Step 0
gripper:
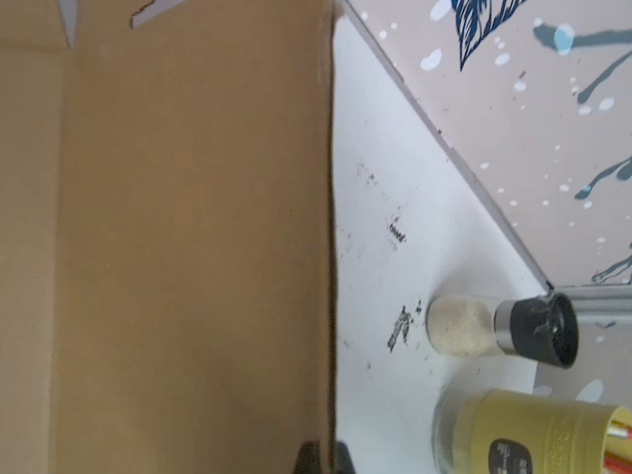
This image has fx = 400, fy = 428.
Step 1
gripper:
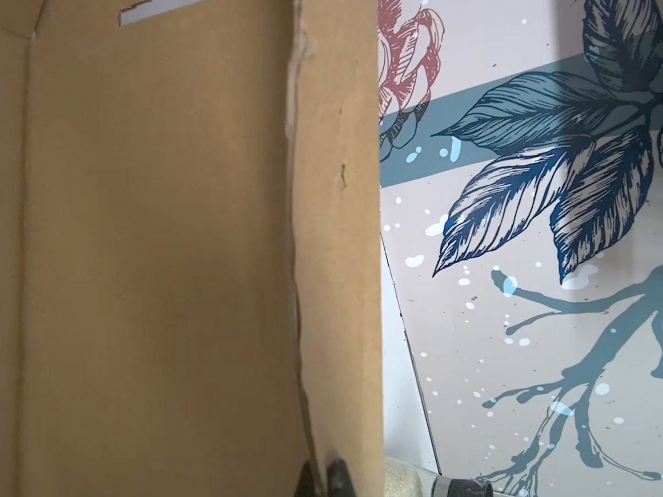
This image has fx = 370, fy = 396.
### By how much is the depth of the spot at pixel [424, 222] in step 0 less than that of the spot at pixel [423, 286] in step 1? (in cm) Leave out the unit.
11.9

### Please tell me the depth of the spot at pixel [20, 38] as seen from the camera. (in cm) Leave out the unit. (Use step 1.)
17.0

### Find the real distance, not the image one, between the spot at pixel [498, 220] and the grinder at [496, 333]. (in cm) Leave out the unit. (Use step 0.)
25.7

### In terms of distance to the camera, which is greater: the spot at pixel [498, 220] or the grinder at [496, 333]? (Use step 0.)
spot at pixel [498, 220]

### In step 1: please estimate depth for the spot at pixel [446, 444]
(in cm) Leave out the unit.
67.1

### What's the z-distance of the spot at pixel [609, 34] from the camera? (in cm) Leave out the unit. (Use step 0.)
37.4

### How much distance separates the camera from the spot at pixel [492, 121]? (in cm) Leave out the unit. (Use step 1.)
45.3

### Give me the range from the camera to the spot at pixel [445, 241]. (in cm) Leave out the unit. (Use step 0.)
47.5

